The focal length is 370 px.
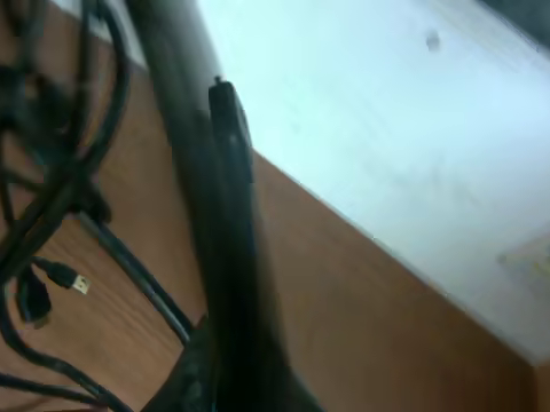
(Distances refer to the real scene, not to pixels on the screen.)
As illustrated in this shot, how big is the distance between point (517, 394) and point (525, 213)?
0.35 m

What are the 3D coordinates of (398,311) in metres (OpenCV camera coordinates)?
(0.218, 0.189, 0.685)

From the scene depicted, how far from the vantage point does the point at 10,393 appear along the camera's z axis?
32.8 centimetres

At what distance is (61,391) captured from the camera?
348 millimetres

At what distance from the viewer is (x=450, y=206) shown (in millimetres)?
664

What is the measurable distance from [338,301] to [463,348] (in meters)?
0.28

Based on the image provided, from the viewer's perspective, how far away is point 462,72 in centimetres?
54.7

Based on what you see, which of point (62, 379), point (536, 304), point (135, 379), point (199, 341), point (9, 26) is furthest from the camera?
point (536, 304)

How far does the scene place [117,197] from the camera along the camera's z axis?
51.7 centimetres

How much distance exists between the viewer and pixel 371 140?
25.45 inches

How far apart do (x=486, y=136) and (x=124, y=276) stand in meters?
0.56

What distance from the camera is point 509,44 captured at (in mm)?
518

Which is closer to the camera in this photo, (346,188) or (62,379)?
(62,379)

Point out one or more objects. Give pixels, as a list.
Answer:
- small plug (67, 278)

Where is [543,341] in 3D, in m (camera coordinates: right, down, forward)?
(0.509, 0.258, 0.752)

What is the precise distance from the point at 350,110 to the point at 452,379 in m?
0.49

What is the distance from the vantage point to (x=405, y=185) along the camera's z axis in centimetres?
67.3

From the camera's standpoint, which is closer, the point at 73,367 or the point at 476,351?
the point at 73,367
